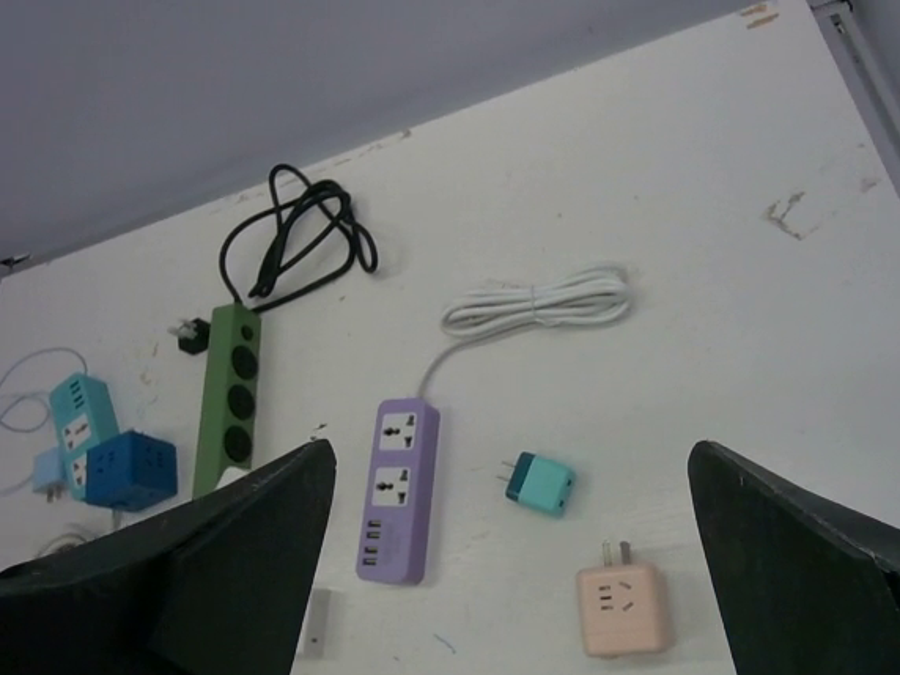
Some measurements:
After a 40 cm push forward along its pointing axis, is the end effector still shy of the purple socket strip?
no
